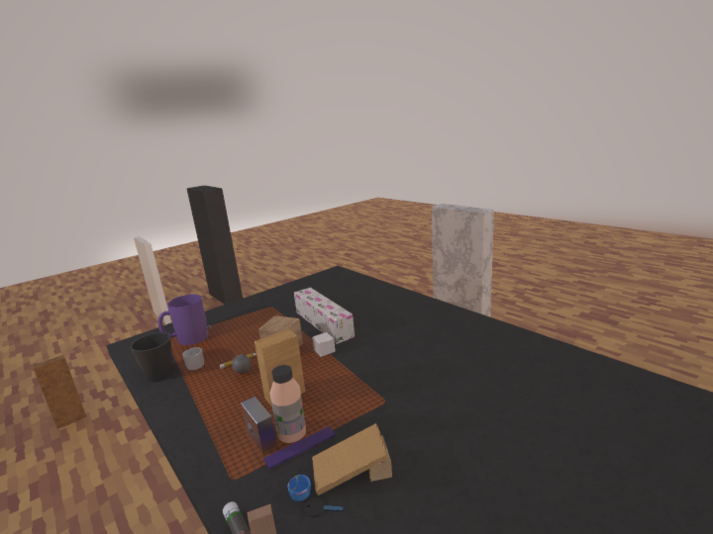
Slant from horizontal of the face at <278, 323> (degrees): 0 deg
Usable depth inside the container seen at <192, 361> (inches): 1.1 inches
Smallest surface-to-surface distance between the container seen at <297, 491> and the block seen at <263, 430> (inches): 3.3 inches
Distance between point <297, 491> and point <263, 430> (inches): 4.1 inches
